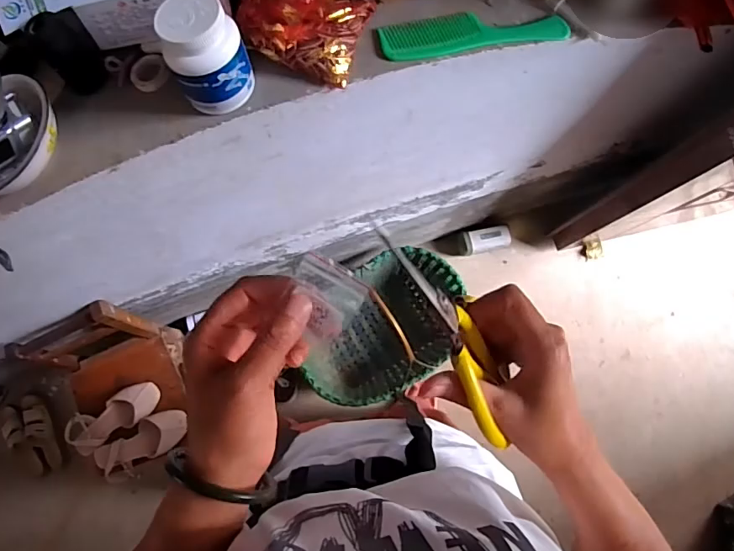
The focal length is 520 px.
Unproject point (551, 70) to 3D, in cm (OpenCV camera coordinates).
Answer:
(22.8, -24.9, 56.6)

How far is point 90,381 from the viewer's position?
3.653 ft

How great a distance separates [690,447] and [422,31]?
1.736 m

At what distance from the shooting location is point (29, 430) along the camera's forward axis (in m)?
1.328

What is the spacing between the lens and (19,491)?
1.349m

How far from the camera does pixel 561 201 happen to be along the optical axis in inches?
52.41

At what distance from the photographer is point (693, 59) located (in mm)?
560

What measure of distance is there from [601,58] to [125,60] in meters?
0.542

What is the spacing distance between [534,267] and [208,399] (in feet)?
4.358

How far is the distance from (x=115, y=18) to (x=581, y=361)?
1462mm

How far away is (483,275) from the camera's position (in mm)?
1473

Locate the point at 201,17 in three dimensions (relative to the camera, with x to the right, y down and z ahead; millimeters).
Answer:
(-119, -201, 347)

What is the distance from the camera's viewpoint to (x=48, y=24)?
35.7 centimetres

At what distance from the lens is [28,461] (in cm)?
133.8

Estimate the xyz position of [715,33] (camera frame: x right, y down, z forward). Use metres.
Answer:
(0.493, -0.342, 0.536)

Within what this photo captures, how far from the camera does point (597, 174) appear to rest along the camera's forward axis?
3.960 ft
